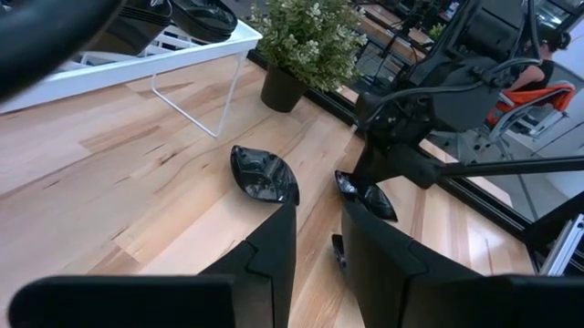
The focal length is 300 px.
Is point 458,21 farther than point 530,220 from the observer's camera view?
No

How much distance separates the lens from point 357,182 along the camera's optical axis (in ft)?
1.485

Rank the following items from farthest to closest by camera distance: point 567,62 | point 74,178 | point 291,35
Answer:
point 567,62, point 291,35, point 74,178

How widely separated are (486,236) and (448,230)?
106mm

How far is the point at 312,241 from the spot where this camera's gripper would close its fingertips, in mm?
267

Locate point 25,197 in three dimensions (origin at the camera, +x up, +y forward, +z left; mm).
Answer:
(-27, 262, 241)

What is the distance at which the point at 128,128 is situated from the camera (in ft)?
1.210

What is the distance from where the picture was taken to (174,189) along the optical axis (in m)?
0.335

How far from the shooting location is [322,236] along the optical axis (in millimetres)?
379

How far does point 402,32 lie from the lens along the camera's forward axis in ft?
5.668

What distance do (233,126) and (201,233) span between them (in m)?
0.204

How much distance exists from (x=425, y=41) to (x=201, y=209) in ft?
6.011

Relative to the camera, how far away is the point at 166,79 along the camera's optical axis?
475mm

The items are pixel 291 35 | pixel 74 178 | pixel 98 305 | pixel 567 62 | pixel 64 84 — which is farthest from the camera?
pixel 567 62

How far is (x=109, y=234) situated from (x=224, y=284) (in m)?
0.290

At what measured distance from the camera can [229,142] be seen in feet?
1.423

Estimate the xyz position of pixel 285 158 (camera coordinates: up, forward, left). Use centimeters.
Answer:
(1.3, 46.0, 1.4)

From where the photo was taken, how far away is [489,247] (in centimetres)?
53.2

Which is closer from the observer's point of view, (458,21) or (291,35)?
(458,21)

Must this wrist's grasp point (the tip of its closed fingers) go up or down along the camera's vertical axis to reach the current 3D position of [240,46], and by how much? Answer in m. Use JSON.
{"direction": "up", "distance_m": 0.147}

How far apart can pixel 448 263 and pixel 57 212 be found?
31.9cm

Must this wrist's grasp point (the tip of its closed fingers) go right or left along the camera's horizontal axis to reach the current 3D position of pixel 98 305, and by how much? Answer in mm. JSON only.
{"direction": "left", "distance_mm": 34}

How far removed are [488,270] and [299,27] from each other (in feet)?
1.600

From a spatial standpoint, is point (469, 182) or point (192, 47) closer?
point (192, 47)

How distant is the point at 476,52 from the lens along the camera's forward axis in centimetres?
33.0

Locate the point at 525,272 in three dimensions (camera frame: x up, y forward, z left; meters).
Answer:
(-0.189, 0.523, -0.413)

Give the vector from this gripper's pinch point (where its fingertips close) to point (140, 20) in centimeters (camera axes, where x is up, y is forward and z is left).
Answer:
(11.5, 8.2, 11.0)
